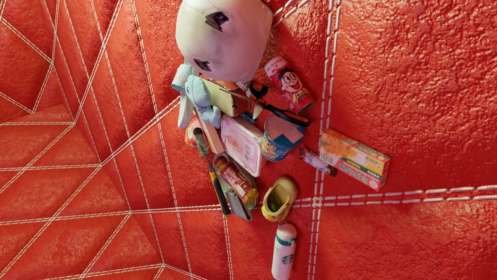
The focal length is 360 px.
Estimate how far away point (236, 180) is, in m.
1.088
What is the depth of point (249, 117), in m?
0.996
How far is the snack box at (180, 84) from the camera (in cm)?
120.6
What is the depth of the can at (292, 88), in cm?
80.0
